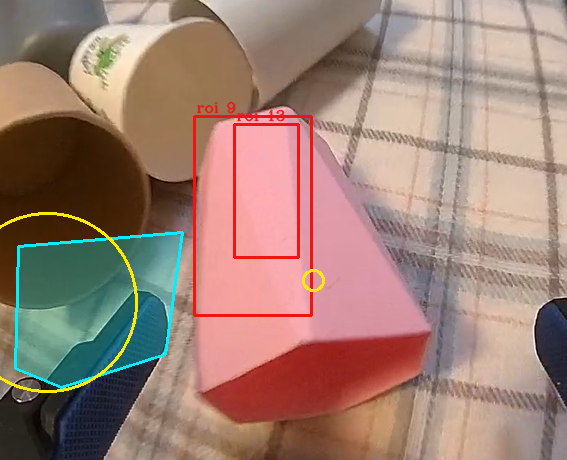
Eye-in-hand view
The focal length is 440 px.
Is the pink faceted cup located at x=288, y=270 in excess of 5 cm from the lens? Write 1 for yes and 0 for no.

1

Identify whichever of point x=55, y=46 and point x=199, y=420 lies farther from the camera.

point x=55, y=46

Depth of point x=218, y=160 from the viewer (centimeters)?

about 14.7 cm

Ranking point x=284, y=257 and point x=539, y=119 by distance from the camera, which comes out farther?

point x=539, y=119

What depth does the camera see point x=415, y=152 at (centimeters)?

about 19.5 cm

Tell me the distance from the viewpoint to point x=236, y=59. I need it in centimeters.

about 18.8 cm

